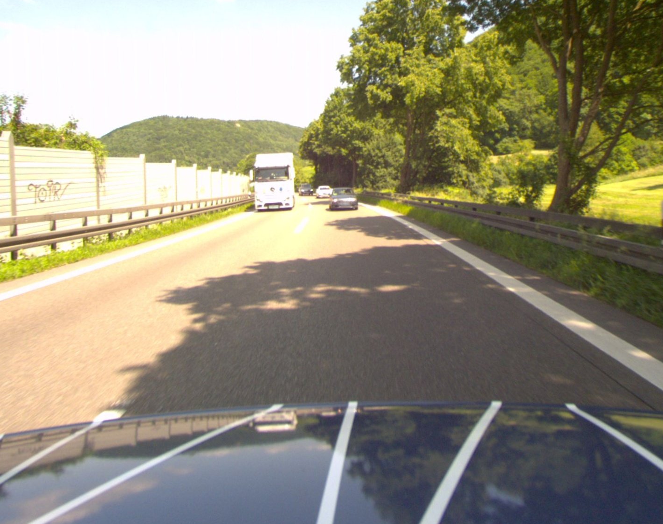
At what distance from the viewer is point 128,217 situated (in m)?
15.1

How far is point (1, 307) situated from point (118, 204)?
10.7 meters

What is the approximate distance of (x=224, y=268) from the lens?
370 inches

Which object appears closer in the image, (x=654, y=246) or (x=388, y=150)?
(x=654, y=246)

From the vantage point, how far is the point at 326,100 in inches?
2327

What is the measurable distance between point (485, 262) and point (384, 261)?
2.03 metres

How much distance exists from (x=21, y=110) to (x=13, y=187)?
4.04m

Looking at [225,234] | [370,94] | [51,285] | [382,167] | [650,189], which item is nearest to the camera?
[51,285]

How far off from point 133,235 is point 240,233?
11.9 feet

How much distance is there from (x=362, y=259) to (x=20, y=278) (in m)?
6.91

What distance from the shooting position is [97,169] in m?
15.3

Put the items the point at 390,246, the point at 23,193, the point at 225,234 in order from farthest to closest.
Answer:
the point at 225,234 > the point at 23,193 > the point at 390,246

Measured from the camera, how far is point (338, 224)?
17.9m

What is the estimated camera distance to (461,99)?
29415 millimetres

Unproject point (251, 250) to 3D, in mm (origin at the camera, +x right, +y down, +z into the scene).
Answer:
(-2125, -354, 11782)

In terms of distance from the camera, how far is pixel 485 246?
31.2ft

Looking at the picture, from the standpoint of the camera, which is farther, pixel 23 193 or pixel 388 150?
pixel 388 150

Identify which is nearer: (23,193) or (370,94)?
(23,193)

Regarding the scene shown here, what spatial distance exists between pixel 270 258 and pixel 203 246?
3.74 metres

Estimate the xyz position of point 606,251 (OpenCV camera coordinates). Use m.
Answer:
(3.62, -0.15, 5.42)

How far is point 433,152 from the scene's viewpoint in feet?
106

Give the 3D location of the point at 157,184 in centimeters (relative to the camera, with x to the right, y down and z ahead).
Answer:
(-835, -384, 2076)

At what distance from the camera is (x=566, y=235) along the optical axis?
7.18 meters
